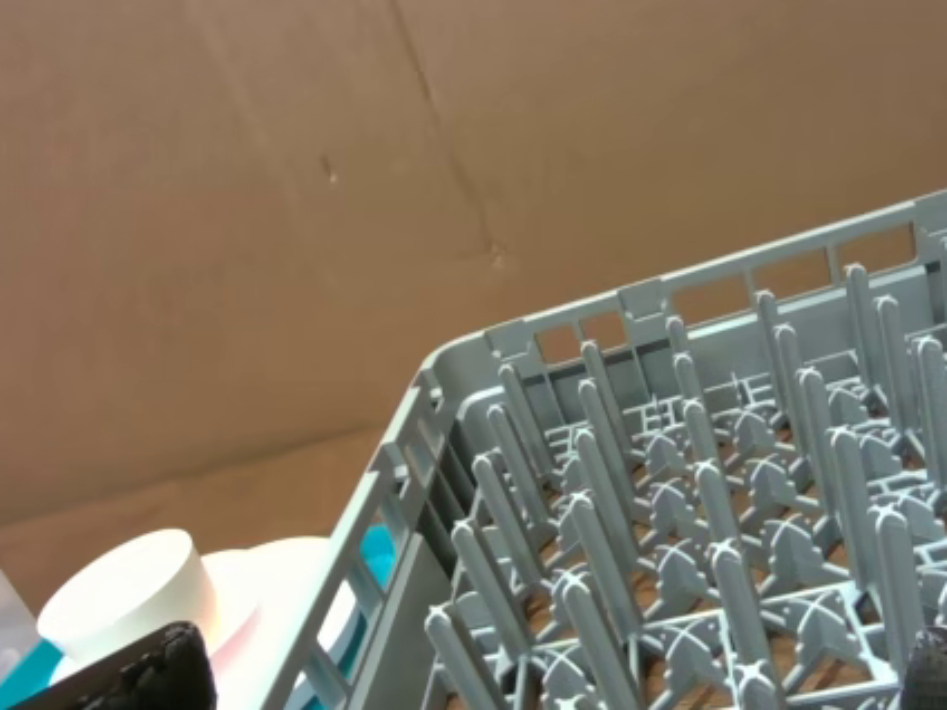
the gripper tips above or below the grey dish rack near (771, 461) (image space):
Below
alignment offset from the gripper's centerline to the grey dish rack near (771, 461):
Right 10.9 cm, down 11.2 cm
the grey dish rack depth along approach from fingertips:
25.3 cm
